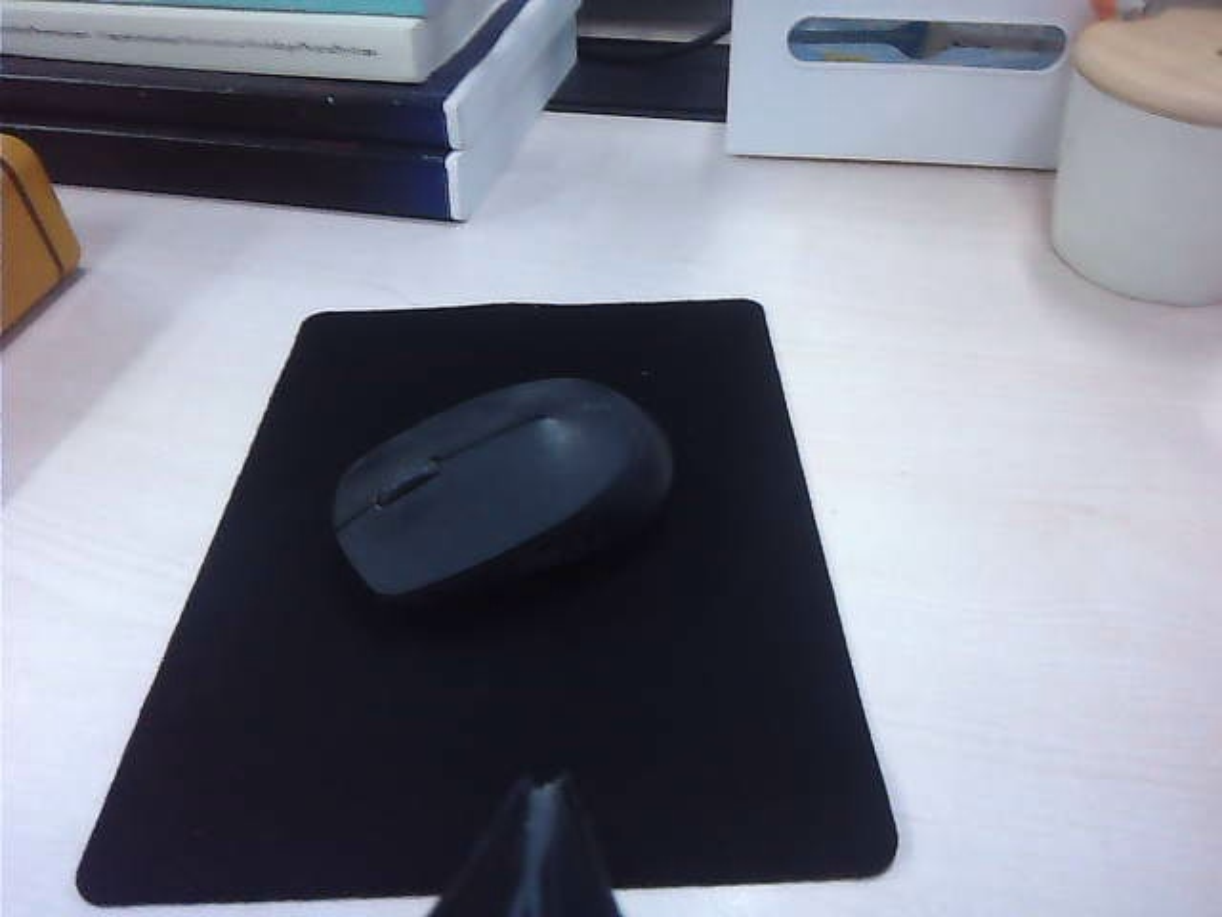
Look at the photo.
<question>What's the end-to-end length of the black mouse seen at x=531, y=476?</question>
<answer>Around 9.7 cm.</answer>
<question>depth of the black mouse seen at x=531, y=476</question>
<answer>Around 23.6 cm.</answer>
